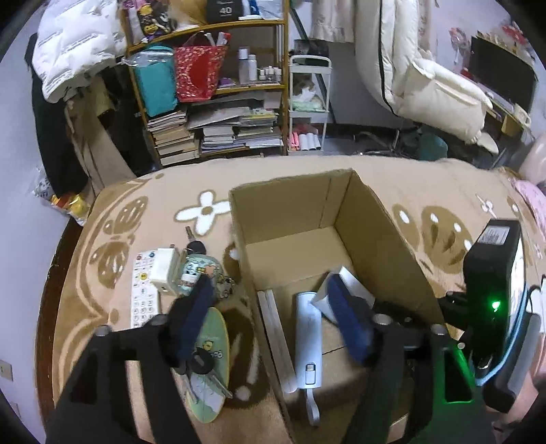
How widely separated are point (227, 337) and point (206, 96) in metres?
0.874

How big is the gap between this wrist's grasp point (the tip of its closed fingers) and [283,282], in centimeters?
13.7

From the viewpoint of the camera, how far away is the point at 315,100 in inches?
35.89

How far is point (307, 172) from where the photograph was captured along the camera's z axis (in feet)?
1.341

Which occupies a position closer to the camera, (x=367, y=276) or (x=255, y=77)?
(x=367, y=276)

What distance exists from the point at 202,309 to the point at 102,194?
21.92 inches

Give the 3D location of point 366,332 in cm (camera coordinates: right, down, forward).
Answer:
(3.4, 3.9, 6.1)

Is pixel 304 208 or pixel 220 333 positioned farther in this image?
pixel 304 208

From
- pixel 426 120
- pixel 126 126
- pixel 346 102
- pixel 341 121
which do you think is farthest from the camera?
pixel 341 121

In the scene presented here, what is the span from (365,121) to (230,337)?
1.545 meters

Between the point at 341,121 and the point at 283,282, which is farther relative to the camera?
the point at 341,121

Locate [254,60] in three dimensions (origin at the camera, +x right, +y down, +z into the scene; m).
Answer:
(-0.076, -0.772, 0.783)

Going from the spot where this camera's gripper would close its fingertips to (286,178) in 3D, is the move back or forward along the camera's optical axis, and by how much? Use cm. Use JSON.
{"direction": "forward", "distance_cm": 8.6}

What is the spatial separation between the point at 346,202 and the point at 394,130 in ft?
5.030

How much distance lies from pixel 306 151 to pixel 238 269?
970mm

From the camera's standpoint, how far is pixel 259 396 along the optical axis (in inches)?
6.89

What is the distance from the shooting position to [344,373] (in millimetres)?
184

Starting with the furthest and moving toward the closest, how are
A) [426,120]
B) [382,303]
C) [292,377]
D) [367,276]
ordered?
1. [426,120]
2. [367,276]
3. [382,303]
4. [292,377]

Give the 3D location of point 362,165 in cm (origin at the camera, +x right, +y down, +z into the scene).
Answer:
(20.9, -12.8, 43.1)

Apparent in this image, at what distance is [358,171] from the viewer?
1.361 feet

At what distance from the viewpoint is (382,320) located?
2.65 inches

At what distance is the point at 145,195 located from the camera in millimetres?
381

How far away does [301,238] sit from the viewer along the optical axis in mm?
298

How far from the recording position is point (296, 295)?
230 millimetres

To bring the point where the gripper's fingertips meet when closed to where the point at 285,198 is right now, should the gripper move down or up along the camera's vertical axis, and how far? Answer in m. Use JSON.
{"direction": "up", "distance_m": 0.062}

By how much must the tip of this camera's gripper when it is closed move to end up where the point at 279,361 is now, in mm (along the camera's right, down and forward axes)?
(9, 92, 32)

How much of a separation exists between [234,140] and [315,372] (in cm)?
105.6
